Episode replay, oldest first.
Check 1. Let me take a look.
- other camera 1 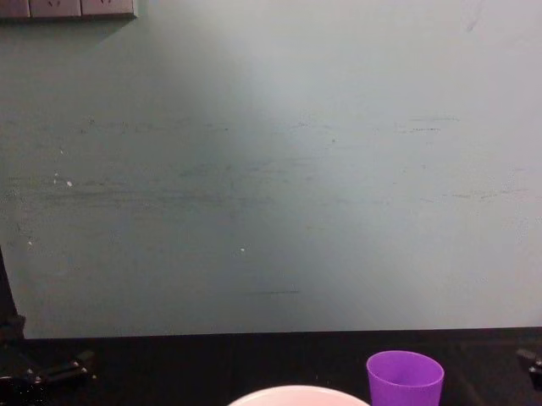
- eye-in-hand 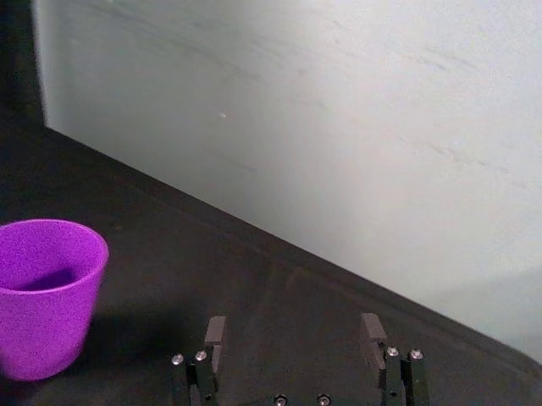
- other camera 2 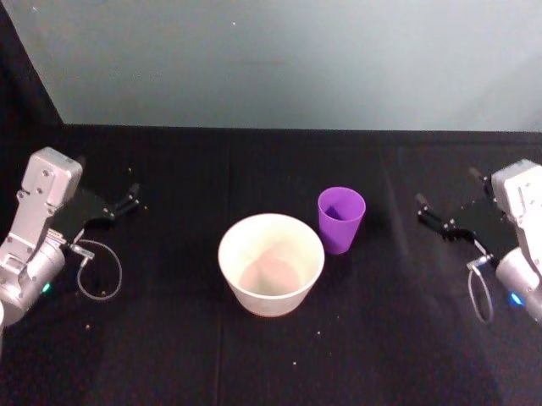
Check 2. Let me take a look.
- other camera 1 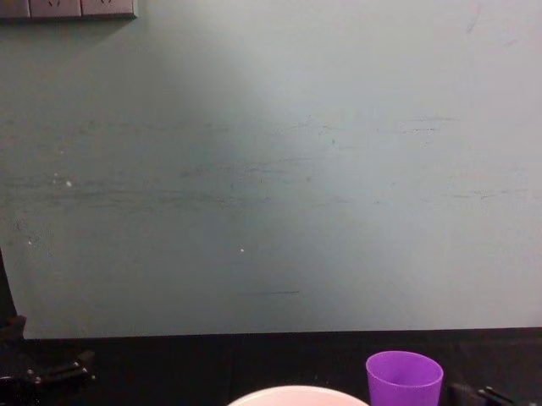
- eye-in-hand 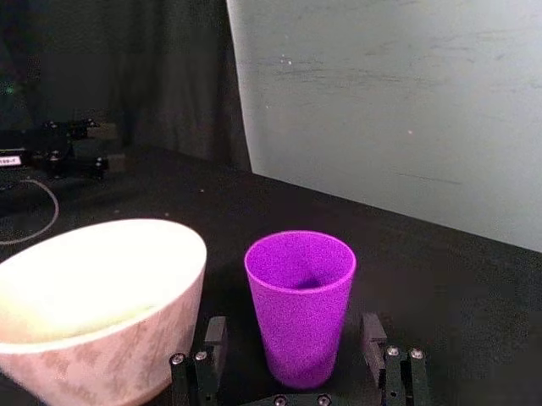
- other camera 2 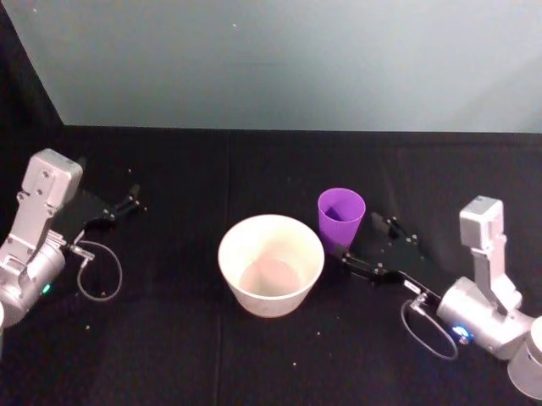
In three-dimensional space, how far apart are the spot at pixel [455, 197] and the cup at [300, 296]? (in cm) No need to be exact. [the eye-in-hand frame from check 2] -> 61
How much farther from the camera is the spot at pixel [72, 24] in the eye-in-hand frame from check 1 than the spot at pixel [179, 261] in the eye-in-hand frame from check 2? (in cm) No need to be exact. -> 51
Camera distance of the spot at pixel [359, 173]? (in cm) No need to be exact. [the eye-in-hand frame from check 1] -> 67
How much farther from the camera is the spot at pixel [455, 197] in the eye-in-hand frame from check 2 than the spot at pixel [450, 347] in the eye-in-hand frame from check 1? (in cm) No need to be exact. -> 30
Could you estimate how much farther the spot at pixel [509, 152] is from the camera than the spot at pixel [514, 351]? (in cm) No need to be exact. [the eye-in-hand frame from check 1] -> 20
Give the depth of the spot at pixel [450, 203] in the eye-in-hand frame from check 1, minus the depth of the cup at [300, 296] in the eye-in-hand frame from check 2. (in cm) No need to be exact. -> 47
